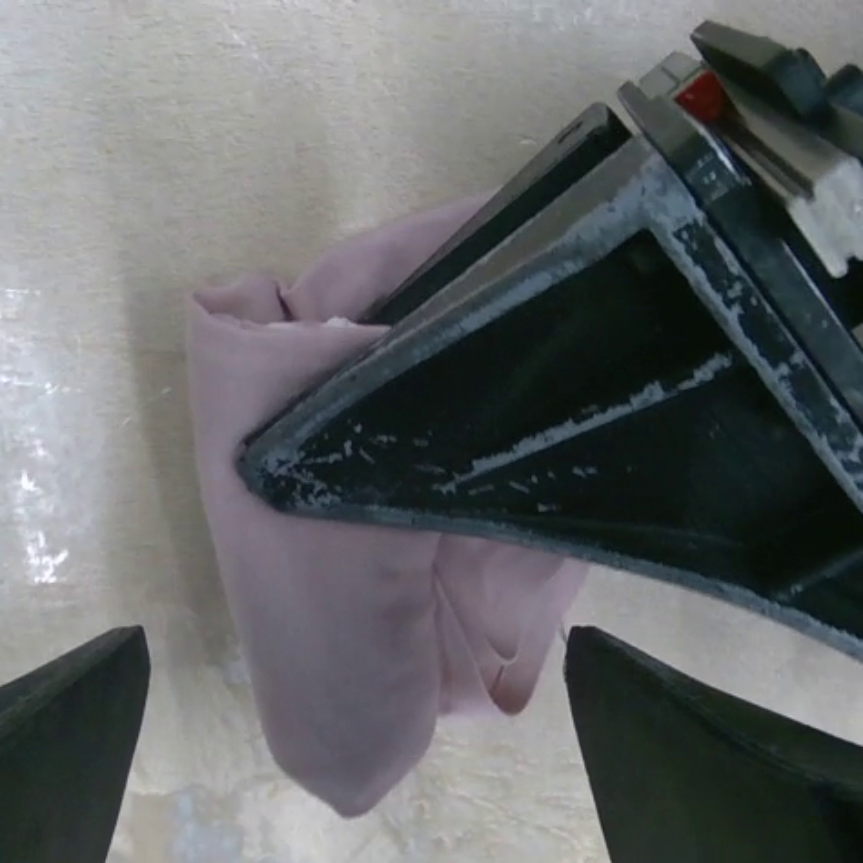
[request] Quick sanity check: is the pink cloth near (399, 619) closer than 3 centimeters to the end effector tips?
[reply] Yes.
